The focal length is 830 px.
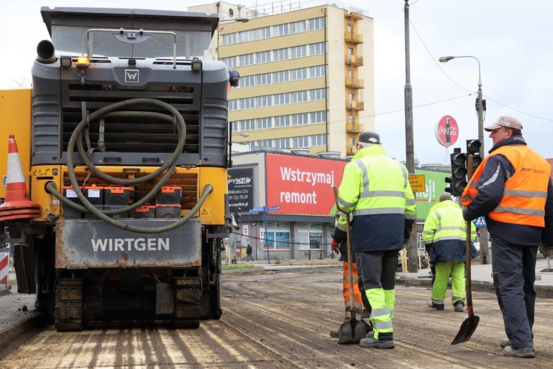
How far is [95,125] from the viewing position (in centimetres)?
946

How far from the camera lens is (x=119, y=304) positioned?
1004cm

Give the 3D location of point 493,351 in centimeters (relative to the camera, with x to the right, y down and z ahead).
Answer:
(194, 150, 744)

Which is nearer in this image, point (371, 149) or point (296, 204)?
point (371, 149)

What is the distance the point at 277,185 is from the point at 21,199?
49694mm

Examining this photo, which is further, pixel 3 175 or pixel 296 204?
pixel 296 204

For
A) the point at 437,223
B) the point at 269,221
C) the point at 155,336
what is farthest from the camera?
the point at 269,221

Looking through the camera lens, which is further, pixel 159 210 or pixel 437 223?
pixel 437 223

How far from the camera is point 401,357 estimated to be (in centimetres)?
701

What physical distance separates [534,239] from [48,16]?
6635 millimetres

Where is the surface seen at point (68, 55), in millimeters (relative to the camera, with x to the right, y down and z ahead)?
(-2499, -1551, 10024)

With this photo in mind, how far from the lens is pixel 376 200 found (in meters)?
7.97

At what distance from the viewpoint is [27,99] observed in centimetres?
962

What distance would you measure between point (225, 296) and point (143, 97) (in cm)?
796

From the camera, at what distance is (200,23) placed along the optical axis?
35.5 feet

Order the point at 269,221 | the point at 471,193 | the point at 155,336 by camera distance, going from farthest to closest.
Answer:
the point at 269,221, the point at 155,336, the point at 471,193

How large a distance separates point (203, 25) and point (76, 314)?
4020 mm

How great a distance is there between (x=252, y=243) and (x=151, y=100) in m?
49.4

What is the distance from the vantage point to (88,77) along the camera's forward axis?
9.33 m

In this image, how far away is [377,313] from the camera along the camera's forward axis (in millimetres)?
7753

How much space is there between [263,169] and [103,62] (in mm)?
48619

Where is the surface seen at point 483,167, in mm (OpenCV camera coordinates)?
(1858, -157, 7478)

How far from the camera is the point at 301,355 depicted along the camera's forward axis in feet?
23.5
